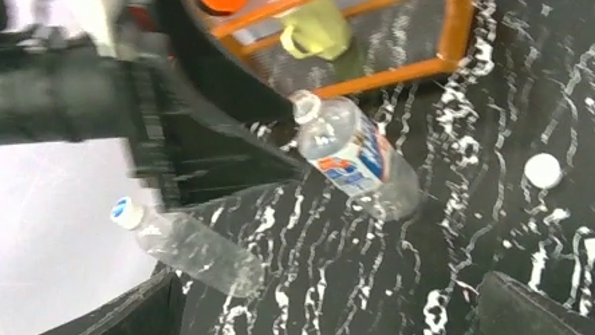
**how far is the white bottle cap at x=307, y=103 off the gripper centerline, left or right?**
About 2.1 centimeters left, I think.

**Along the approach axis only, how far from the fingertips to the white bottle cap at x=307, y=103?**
It's 32.7 centimeters.

